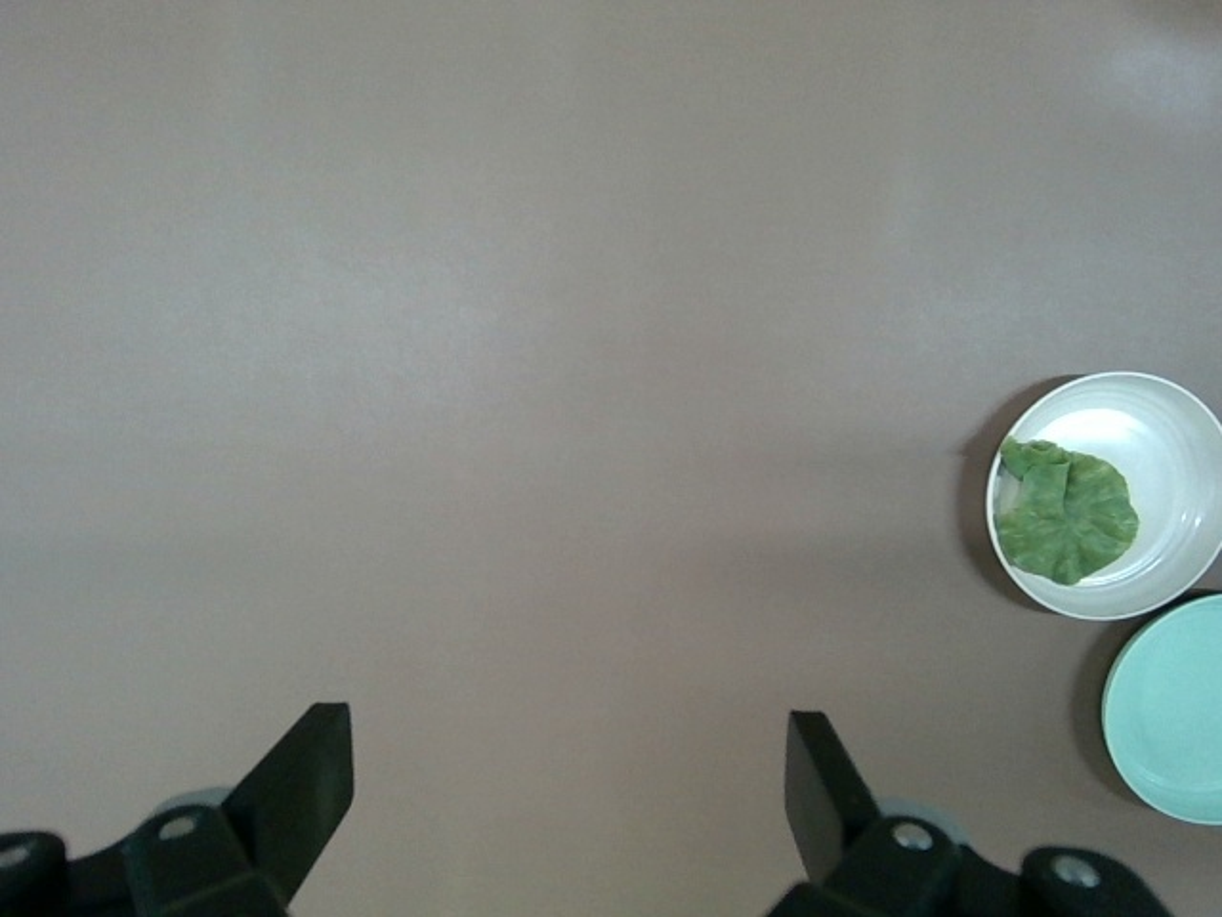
If this photo were printed on thin paper and viewed from the back against a light, which side would the lettuce be on, left or right? left
If the camera were level and pointing due south, would the lettuce be toward the west or east? west
